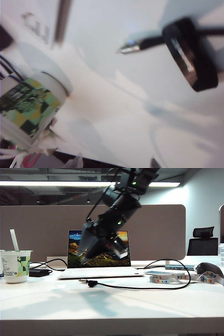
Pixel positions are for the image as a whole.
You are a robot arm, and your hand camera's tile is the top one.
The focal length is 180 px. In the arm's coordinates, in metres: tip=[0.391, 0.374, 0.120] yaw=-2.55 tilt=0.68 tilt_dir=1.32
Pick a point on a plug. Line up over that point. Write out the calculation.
Plug: at (140, 45)
Where the gripper would land: (176, 67)
Error right in the image: about -0.027 m
Error up in the image: about 0.013 m
Image right, in the arm's axes = (cos(yaw), sin(yaw)) = (cos(-2.55), sin(-2.55)) = (-0.830, -0.558)
Image up, in the arm's axes = (-sin(yaw), cos(yaw)) = (0.558, -0.830)
Move = error right * image right + error up * image up = -0.027 * (-0.830, -0.558) + 0.013 * (0.558, -0.830) = (0.030, 0.004) m
New position = tip + move = (0.391, 0.374) + (0.030, 0.004) = (0.421, 0.378) m
Distance to move = sqrt(0.030^2 + 0.004^2) = 0.030 m
Already lined up (within 0.02 m)? 0.030 >= 0.02, so no
